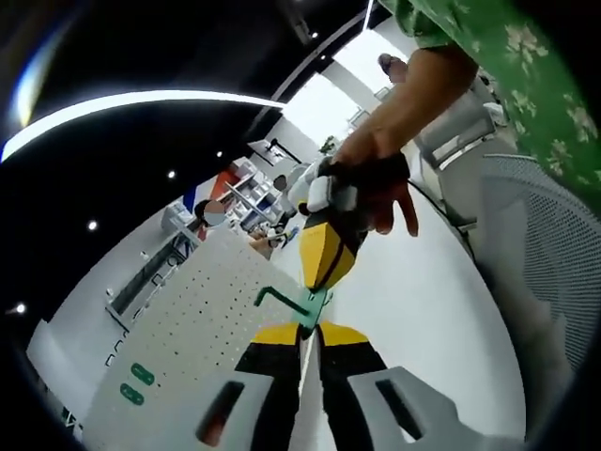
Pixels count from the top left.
(1) Is it more than 0.07 metres from the camera to the green hook assy at x=301, y=303? Answer yes or no.
Solution: yes
(2) Is it more than 0.2 metres from the camera to the white perforated mounting plate at x=192, y=329? Answer yes or no.
Solution: yes
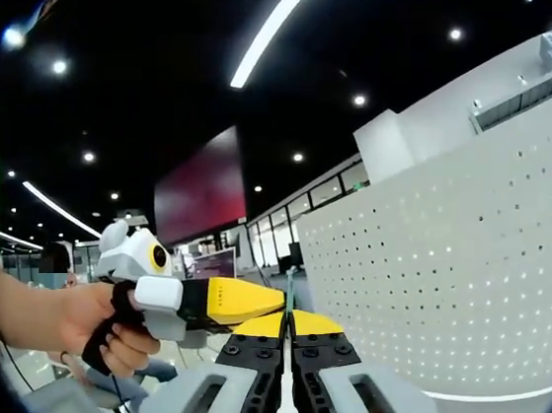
(3) Is it more than 0.08 metres from the camera to the plate at x=462, y=257? Answer yes or no.
Solution: yes
(4) Is it more than 0.3 metres from the camera to the surface at x=215, y=155? Answer yes or no.
Solution: yes
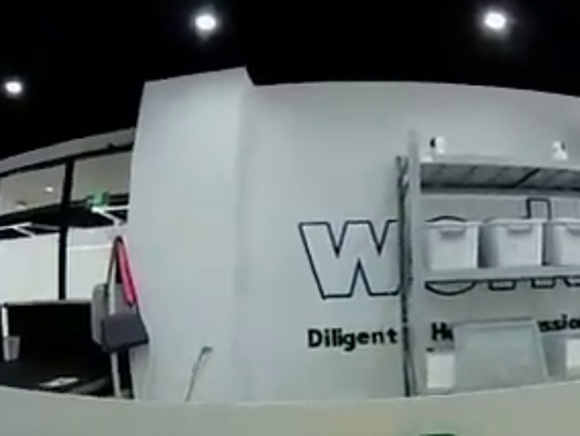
(5) Is it more than 1 metre from the camera to the surface at x=214, y=147? Answer yes or no.
Solution: yes
(6) Is it more than 1.7 metres from the camera to the surface at x=96, y=135? Answer yes or no.
Solution: yes
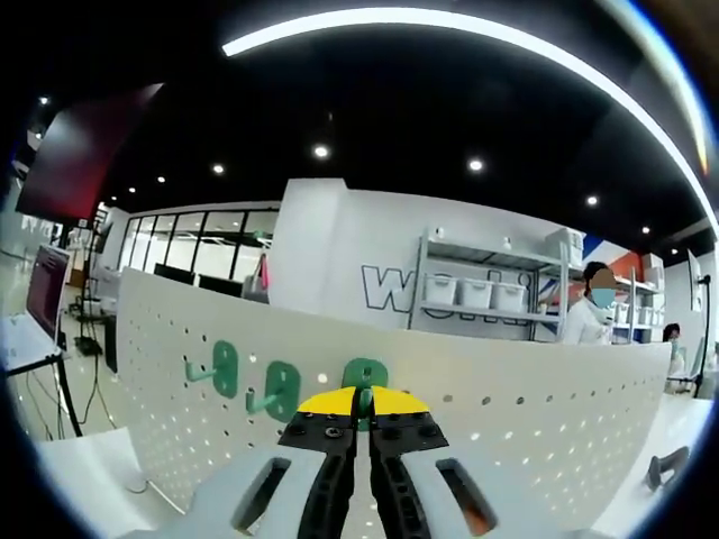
(7) Is it more than 0.06 metres from the camera to the pegboard at x=472, y=416? Answer yes or no.
Solution: yes
(8) Is it more than 0.2 metres from the camera to the surface at x=298, y=330? Answer yes or no.
Solution: no
